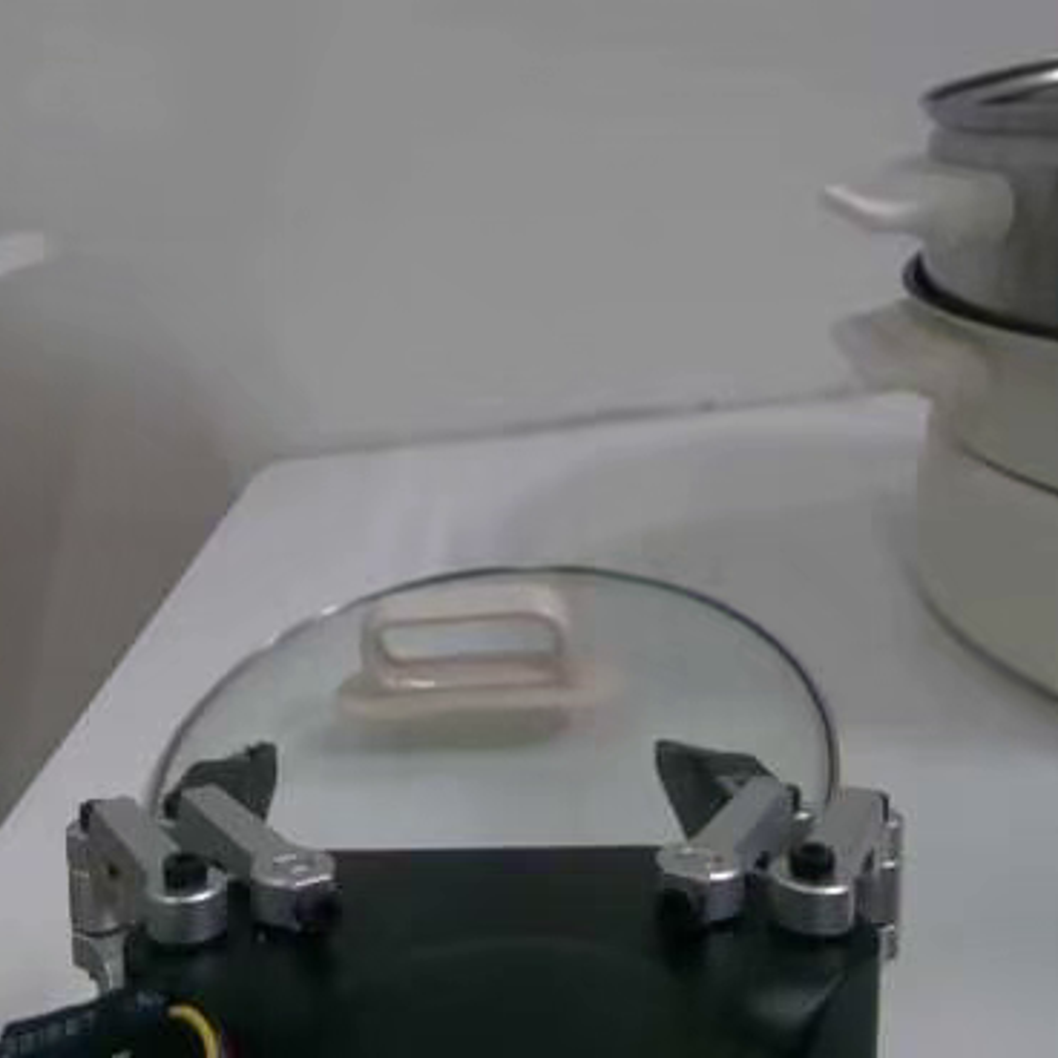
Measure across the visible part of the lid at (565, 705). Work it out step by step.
Physical span ≈ 28.7 cm
Edge pixels: (195, 712), (822, 701)
Apparent span = √((822 − 195)² + (712 − 701)²) = 627 px
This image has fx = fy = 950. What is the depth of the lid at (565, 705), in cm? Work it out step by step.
Depth = focal length × physical span ÷ apparent span = 950 × 28.7 ÷ 627 = 43.5 cm
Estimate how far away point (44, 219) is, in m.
0.730
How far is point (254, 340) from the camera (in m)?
0.751
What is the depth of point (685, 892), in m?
0.154
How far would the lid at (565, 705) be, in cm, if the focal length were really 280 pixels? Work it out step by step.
Depth = focal length × physical span ÷ apparent span = 280 × 28.7 ÷ 627 = 12.8 cm
